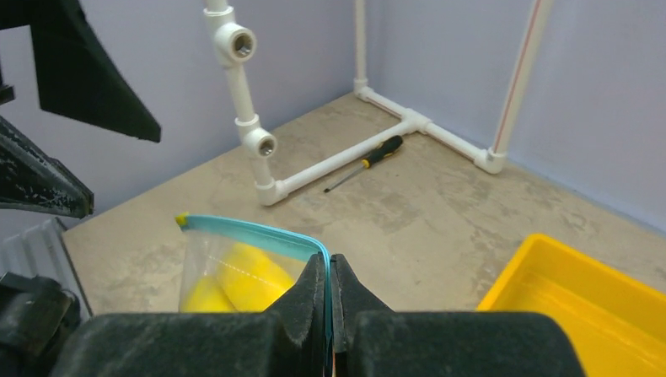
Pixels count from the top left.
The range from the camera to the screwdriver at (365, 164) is 69.5 centimeters.
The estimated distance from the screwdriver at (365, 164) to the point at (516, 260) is 32.0 centimeters.
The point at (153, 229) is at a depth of 61.8 centimeters.
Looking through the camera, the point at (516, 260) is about 46.2 centimeters away.
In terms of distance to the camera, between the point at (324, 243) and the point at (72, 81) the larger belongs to the point at (324, 243).
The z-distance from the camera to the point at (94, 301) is 52.1 centimeters.
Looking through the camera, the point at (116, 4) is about 54.6 centimeters away.
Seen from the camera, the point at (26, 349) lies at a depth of 34.7 centimeters.
